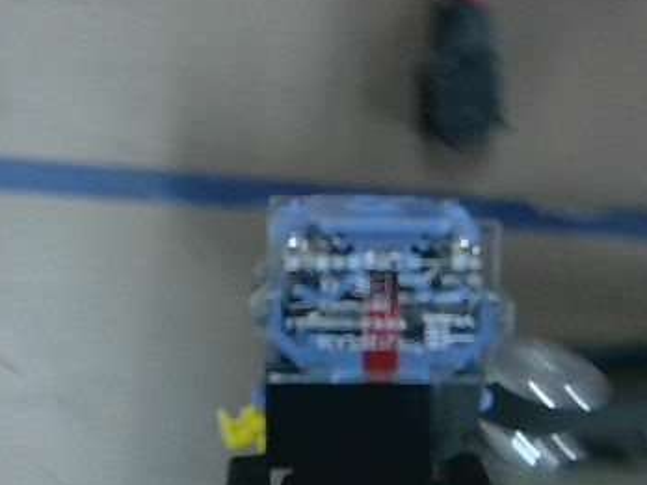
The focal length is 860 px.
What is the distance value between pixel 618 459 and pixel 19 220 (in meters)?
0.17

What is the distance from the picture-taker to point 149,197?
9.59 inches

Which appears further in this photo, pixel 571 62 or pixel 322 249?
pixel 571 62

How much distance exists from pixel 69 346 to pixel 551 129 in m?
0.16

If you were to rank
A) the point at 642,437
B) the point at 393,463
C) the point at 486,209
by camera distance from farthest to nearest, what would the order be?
1. the point at 486,209
2. the point at 642,437
3. the point at 393,463

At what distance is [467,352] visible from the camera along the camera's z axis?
0.510 feet

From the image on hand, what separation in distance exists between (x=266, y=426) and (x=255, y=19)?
0.12 metres

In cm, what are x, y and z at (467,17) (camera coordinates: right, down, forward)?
(4.0, -6.2, 23.6)

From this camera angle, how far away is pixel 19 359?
0.838 feet

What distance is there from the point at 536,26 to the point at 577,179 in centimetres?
4.7

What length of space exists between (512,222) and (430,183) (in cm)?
2.8

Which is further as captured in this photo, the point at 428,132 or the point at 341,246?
the point at 428,132

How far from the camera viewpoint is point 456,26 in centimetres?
23.6

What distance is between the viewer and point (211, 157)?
0.24 meters

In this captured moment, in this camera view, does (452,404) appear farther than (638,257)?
No

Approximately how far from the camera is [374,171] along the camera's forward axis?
24.9 cm

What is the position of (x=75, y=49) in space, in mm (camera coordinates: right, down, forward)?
(-67, -52, 227)

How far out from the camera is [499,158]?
0.826 ft

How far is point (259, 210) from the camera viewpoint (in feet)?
0.82

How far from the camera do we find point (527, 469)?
203mm

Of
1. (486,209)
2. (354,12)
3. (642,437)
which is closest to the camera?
(642,437)

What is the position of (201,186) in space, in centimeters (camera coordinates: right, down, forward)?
(-3.5, -1.6, 24.4)

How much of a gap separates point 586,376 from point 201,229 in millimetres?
112
